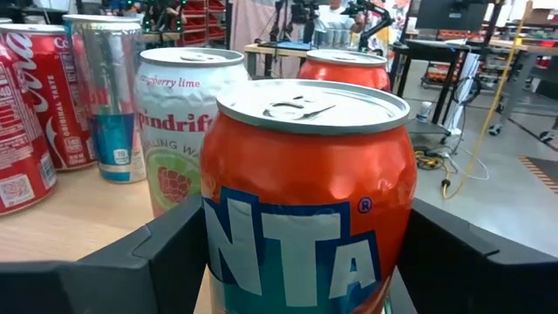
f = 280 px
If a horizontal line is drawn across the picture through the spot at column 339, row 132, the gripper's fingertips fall below it.
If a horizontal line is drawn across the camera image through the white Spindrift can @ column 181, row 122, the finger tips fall below it.
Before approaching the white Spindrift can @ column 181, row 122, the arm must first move 5.7 centimetres to the left and 2.2 centimetres up.
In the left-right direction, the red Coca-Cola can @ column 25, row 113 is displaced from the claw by 18.6 centimetres to the left.
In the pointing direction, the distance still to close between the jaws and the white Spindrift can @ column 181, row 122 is 3.9 centimetres.
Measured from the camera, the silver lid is 8.0 centimetres away.
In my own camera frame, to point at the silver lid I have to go up.
